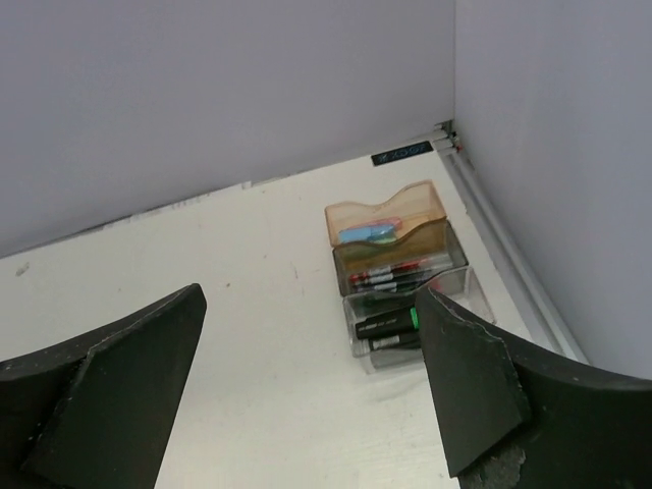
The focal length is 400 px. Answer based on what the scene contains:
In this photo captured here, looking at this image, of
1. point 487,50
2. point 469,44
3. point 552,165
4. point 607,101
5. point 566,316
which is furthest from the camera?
point 469,44

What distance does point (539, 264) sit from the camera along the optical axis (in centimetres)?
54.5

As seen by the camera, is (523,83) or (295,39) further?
(295,39)

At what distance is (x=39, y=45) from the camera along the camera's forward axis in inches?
22.20

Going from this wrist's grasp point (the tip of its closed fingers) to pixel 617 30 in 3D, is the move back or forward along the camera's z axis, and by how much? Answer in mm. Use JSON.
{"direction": "forward", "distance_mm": 165}

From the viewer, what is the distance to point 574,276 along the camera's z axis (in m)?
0.47

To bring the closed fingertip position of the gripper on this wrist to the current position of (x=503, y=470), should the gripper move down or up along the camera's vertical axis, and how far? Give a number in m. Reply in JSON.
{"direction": "down", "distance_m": 0.028}

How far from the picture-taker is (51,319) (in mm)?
681

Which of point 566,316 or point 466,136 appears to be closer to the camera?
point 566,316

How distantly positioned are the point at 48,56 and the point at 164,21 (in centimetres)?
18.1

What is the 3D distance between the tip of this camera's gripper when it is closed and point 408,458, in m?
0.36

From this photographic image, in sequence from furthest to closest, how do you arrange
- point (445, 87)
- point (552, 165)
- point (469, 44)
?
point (445, 87), point (469, 44), point (552, 165)

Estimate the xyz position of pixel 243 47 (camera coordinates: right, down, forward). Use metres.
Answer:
(-0.127, -0.312, 0.609)

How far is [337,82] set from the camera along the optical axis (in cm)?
67.4

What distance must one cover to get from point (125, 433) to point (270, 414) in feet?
1.41

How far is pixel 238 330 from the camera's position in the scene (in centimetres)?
57.7

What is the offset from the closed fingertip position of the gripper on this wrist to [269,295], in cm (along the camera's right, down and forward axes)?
(-7.9, 5.2, 45.2)

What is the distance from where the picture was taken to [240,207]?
2.429 ft

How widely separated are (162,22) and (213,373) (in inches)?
19.75

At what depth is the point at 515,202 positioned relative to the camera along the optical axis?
57.3 centimetres

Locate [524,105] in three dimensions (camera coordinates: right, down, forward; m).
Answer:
(0.241, -0.177, 0.481)

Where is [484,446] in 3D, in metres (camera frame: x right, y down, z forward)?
(0.035, 0.043, 0.088)

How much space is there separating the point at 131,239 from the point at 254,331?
35.7cm

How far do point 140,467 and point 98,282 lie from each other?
0.71m

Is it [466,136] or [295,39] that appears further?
[466,136]

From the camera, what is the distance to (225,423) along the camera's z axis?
1.632 feet

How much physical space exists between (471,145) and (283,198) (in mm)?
344
